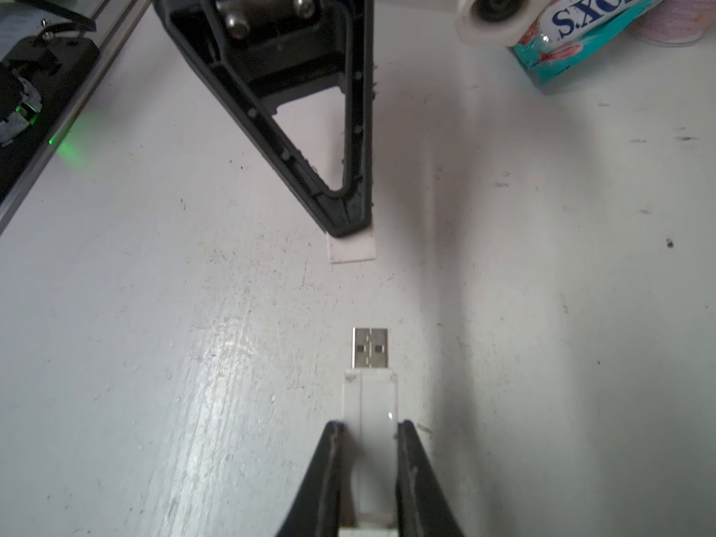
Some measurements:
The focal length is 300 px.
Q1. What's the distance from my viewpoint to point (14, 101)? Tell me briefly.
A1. Point (14, 101) appears at a camera distance of 233 millimetres.

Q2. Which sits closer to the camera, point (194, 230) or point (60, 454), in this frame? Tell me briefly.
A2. For point (194, 230) versus point (60, 454), closer to the camera is point (60, 454).

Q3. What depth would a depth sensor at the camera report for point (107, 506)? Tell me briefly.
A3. Relative to the camera, point (107, 506) sits at a depth of 147 millimetres.

